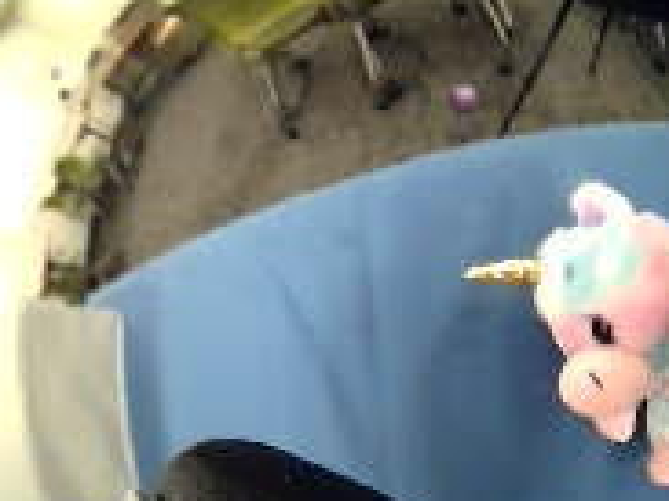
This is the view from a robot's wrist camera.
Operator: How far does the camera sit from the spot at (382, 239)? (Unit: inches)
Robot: 8.2 inches
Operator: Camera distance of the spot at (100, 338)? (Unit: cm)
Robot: 31.9 centimeters
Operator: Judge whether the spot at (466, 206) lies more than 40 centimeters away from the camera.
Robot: No
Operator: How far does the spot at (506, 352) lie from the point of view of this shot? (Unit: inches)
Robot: 6.1 inches
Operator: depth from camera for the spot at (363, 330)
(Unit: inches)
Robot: 7.8 inches
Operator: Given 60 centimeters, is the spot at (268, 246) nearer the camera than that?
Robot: Yes
